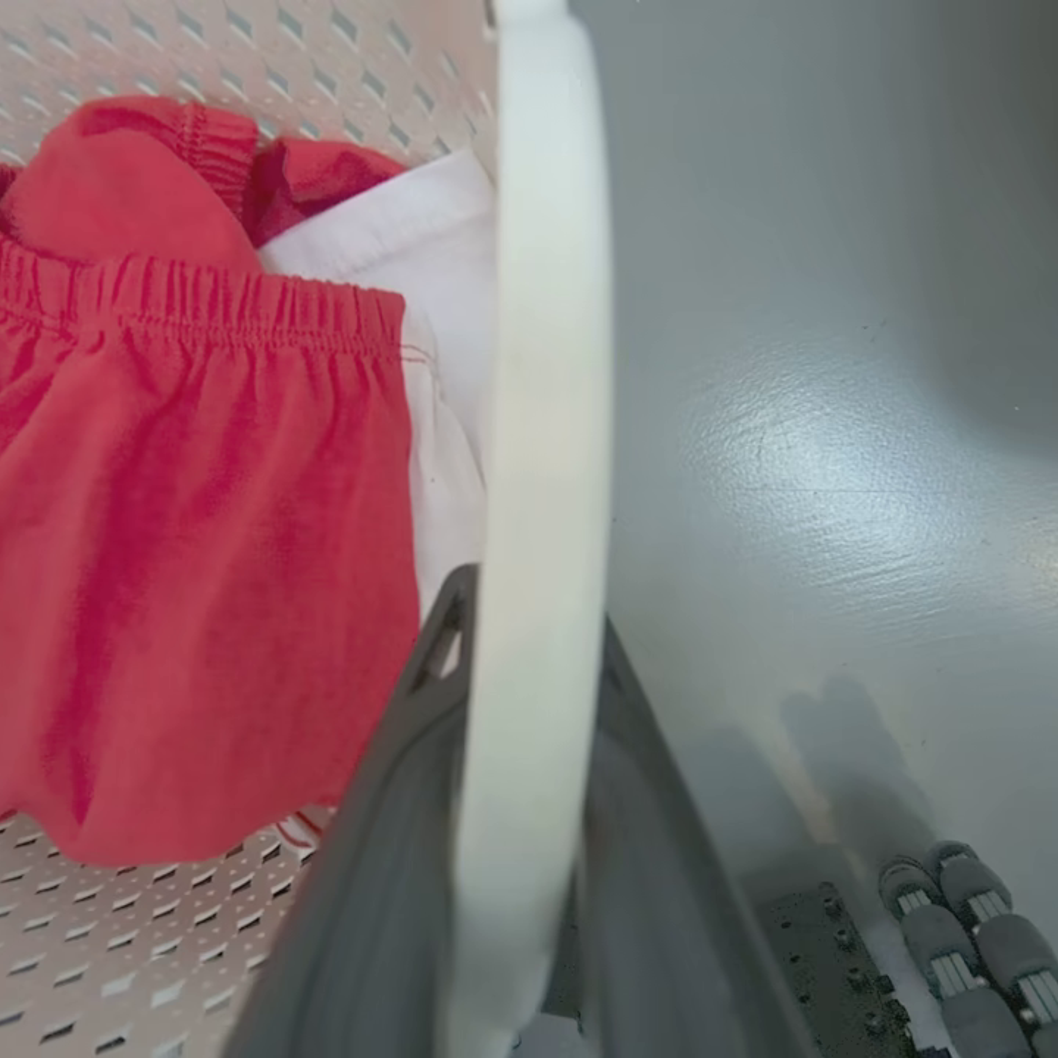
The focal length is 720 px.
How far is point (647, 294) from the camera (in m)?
0.319
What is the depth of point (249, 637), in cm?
15.9
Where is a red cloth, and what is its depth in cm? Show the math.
Position in the image: (99, 612)
Opposite edges: (80, 858), (144, 101)
Apparent size = √((144 − 80)² + (858 − 101)²) = 760 px
Actual size ≈ 18.2 cm
Distance = focal length × actual size / apparent size = 720 × 18.2 / 760 = 17.2 cm
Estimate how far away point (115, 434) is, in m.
0.161
